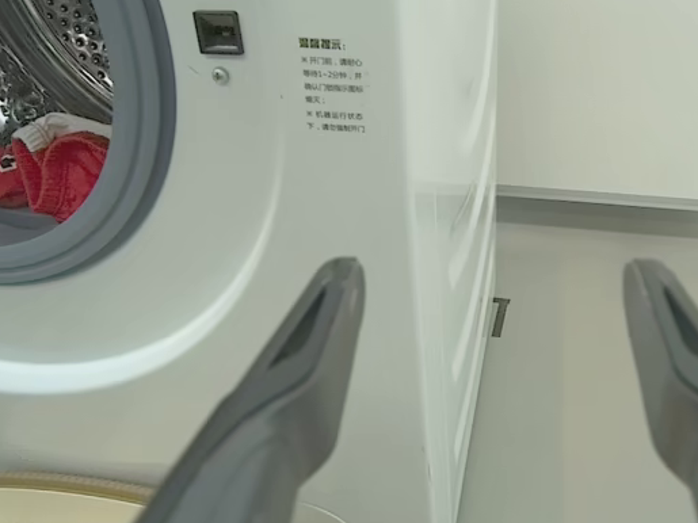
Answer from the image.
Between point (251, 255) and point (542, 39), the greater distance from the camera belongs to point (542, 39).
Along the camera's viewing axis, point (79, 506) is twenty-one inches out.
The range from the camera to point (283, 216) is fourteen inches.
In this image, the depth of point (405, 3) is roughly twelve inches.
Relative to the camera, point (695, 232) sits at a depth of thirty-nine inches.
